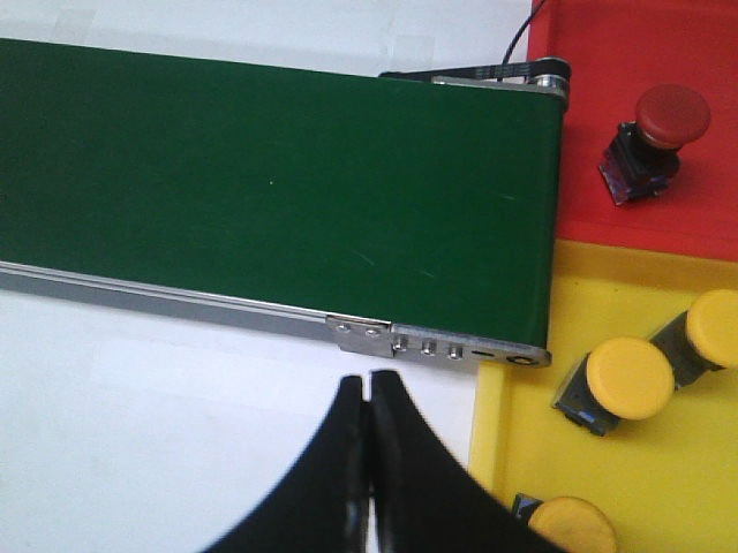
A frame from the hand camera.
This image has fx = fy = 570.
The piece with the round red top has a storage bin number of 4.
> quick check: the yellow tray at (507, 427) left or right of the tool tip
right
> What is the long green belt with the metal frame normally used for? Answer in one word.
Conveying
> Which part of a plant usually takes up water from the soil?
The roots
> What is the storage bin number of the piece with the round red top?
Its storage bin number is 4.
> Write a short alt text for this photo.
A green conveyor belt next to red and yellow trays holding round-topped pieces.
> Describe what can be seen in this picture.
A green conveyor belt with a metal frame lies on a white surface beside a red tray and a yellow tray, which hold dark blocks with round red or yellow tops, and a dark gripper pokes in from the bottom.
